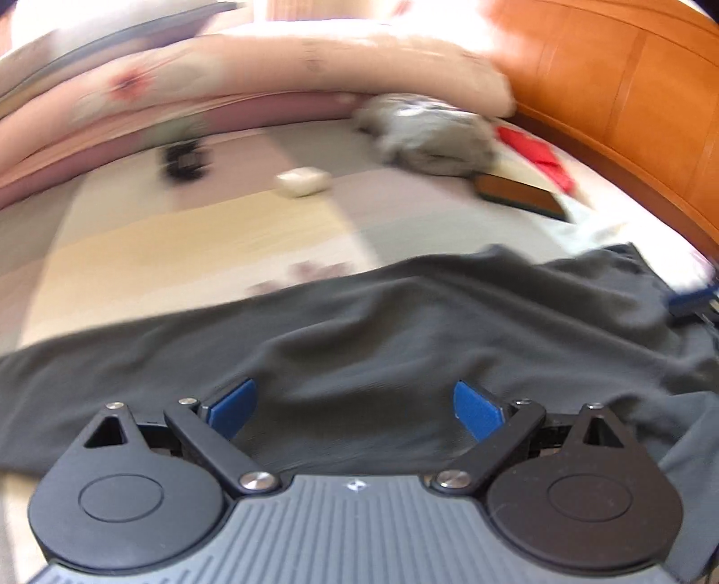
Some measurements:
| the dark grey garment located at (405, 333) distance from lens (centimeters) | 24 |
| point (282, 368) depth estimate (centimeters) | 20 |
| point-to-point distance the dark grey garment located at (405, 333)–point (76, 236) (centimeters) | 40 |
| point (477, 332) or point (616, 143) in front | point (477, 332) |
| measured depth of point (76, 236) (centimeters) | 30 |
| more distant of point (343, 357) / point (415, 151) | point (415, 151) |
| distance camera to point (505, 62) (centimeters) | 77 |
